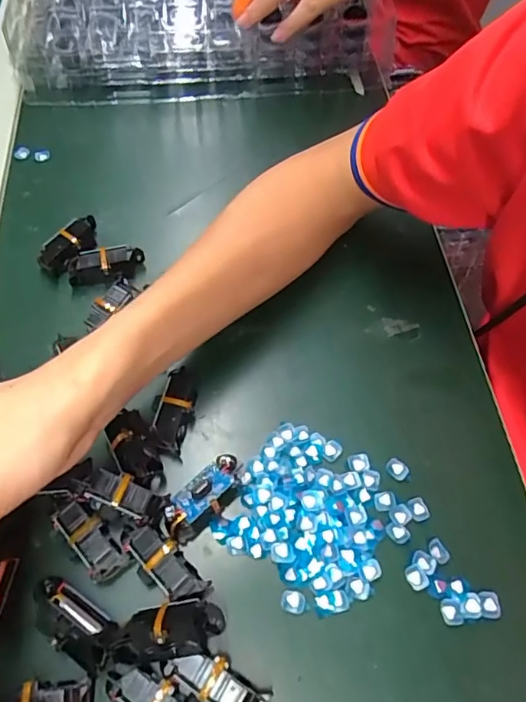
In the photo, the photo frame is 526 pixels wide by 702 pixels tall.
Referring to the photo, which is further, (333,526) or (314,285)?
(314,285)

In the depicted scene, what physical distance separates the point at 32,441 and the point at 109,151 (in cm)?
32.9

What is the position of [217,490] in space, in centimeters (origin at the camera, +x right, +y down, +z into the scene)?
(-2.7, 7.8, 30.4)

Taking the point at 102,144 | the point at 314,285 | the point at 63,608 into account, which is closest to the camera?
the point at 63,608

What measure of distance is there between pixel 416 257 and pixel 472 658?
252 millimetres

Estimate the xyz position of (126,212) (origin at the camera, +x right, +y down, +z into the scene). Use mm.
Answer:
(-114, -115, 428)

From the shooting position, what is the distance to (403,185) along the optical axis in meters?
0.31

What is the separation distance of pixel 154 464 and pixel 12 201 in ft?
0.87

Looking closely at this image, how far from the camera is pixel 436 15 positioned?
73.5 centimetres

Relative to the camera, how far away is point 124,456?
1.015ft

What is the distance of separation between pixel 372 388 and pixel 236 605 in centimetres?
15.8

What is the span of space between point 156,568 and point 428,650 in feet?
0.48

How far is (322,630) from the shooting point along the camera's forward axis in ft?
0.95

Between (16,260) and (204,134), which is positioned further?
(204,134)

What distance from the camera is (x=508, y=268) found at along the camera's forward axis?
1.085 feet

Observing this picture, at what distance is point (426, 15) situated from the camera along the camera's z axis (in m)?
0.73

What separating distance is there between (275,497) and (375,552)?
0.205 feet

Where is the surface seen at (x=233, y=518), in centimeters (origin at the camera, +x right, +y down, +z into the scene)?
(-1.9, 9.7, 31.5)

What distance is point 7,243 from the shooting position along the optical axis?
0.40 metres

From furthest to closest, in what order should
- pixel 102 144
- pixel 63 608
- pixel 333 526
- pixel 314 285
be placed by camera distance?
pixel 102 144 > pixel 314 285 > pixel 333 526 > pixel 63 608

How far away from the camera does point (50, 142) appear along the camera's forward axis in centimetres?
46.2

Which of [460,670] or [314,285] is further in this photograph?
[314,285]

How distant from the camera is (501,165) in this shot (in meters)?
0.28
